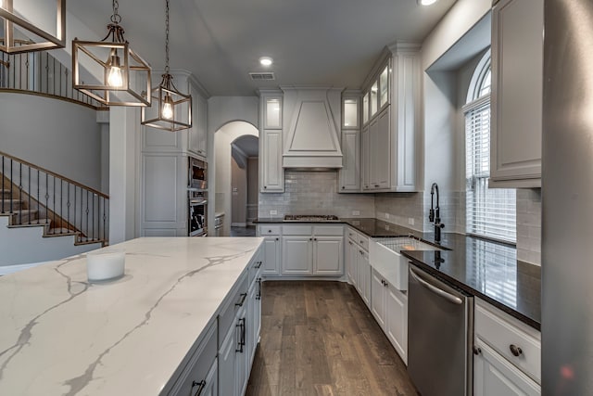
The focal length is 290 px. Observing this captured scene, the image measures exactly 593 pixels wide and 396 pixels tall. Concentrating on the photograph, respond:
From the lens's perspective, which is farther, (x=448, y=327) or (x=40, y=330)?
(x=448, y=327)

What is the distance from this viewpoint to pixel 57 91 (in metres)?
5.54

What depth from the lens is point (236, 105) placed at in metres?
4.88

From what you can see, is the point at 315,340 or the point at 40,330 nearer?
the point at 40,330

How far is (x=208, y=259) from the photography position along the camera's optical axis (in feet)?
5.53

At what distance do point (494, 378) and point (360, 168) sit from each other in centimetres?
358

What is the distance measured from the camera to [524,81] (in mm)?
1416

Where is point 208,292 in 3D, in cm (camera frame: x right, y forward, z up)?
(-35, 112, -37)

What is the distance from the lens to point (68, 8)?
2615 millimetres

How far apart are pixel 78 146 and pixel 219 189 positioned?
2.72 meters

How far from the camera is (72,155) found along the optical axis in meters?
5.27

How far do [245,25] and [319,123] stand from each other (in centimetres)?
192

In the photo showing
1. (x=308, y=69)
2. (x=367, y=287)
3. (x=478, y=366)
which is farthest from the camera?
(x=308, y=69)

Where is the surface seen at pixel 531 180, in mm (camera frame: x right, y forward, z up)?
(1123, 1369, 84)

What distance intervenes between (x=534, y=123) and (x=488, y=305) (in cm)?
88

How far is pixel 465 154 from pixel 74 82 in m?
3.03

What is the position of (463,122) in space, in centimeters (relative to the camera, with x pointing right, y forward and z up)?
(161, 276, 72)

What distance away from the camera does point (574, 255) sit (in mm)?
552

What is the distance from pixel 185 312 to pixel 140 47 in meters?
3.41

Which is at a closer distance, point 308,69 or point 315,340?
point 315,340

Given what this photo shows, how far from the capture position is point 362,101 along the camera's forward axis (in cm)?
445

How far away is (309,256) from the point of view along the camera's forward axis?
13.9 ft

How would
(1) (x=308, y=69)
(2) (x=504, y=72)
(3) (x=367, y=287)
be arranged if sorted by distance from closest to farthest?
(2) (x=504, y=72)
(3) (x=367, y=287)
(1) (x=308, y=69)
